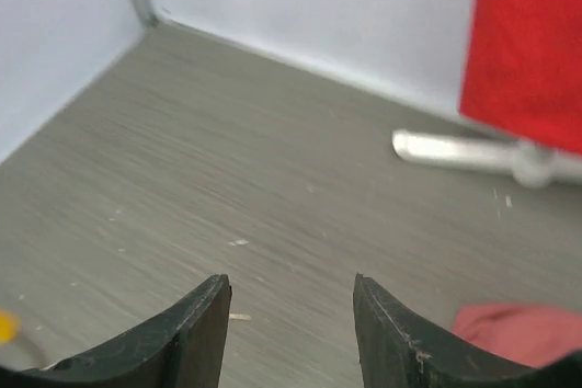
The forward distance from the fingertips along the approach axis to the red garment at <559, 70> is 0.257 metres.
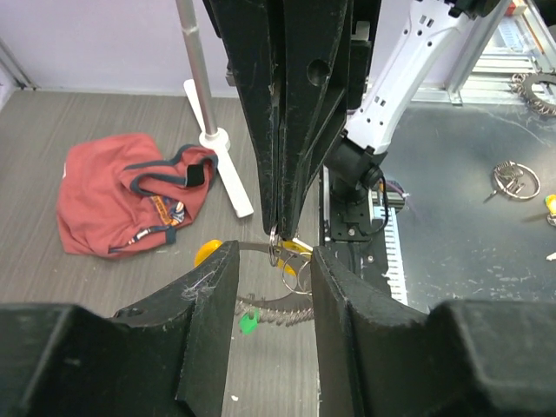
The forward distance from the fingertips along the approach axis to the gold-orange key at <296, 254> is 0.012 metres.
